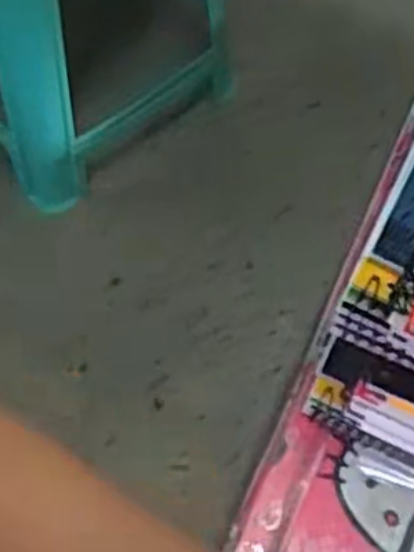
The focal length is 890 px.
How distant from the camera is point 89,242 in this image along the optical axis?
1411mm

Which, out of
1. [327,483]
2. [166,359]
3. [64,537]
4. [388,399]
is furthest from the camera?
[166,359]

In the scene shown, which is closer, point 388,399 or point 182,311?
point 388,399

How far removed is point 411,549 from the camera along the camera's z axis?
18.07 inches

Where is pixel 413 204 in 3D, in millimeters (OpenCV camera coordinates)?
(79, -27, 346)

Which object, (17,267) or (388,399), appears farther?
(17,267)

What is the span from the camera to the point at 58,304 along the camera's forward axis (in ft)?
4.333

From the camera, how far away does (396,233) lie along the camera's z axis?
13.38 inches

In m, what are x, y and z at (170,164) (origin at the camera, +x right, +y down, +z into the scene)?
(-0.061, -0.184, 1.469)

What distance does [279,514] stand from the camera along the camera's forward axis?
0.473 m

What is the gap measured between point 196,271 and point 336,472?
0.966m

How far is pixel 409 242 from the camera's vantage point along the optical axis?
33.2 centimetres

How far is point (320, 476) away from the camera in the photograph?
18.69 inches

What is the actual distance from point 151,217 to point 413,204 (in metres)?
1.121

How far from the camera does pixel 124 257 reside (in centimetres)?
142.0

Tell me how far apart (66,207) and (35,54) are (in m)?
0.306

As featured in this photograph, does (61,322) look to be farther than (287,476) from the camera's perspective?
Yes

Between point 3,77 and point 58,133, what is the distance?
0.110 metres

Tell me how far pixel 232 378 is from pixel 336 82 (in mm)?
530

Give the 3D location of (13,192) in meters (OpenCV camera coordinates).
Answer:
(-0.310, -0.134, 1.414)

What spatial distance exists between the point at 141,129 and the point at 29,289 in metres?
0.311

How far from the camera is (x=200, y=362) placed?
1.325 meters

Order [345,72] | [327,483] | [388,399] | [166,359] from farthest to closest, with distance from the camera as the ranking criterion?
[345,72]
[166,359]
[327,483]
[388,399]
